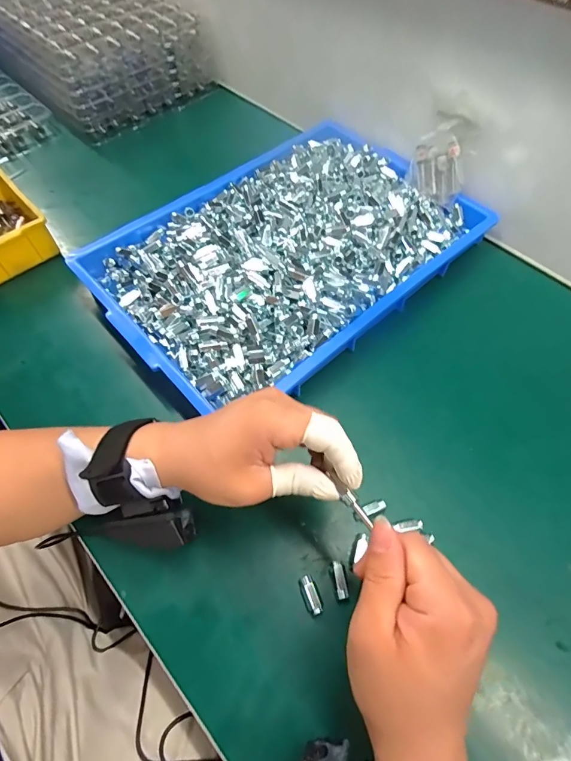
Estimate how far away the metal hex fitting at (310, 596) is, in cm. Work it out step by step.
Endpoints: (304, 575), (318, 615)
Actual size ≈ 3.4 cm
Size in pixels = √((318 - 304)² + (615 - 575)²) = 42 px
Focal length ≈ 400 px
Distance = focal length × actual size / size in pixels = 400 × 3.4 / 42 = 32.4 cm
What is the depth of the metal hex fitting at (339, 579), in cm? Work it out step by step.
Endpoints: (336, 561), (344, 601)
Actual size ≈ 3.3 cm
Size in pixels = √((344 - 336)² + (601 - 561)²) = 41 px
Distance = focal length × actual size / size in pixels = 400 × 3.3 / 41 = 32.2 cm
